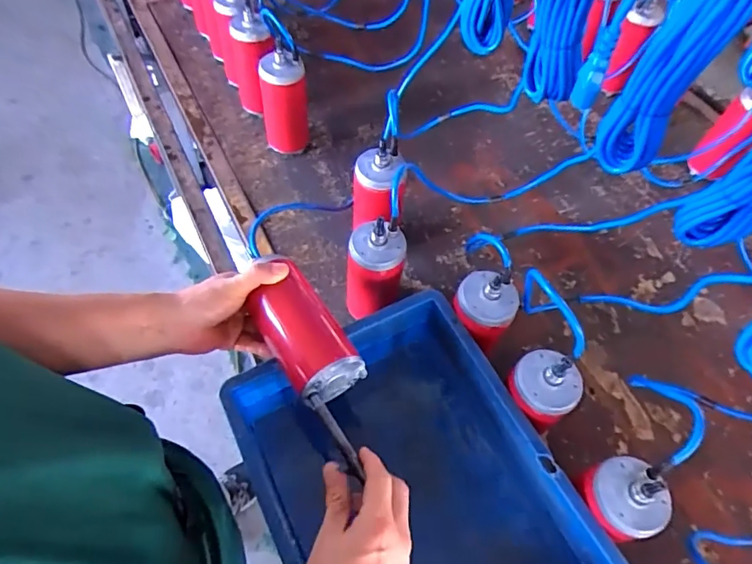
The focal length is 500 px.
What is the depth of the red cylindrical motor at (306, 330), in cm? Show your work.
Edge pixels: (255, 262), (343, 393)
Actual size: about 17.3 cm
Size in the image = sqrt((343 - 255)^2 + (393 - 262)^2) = 158 px
Depth = focal length * actual size / size in the image = 500 * 17.3 / 158 = 54.7 cm
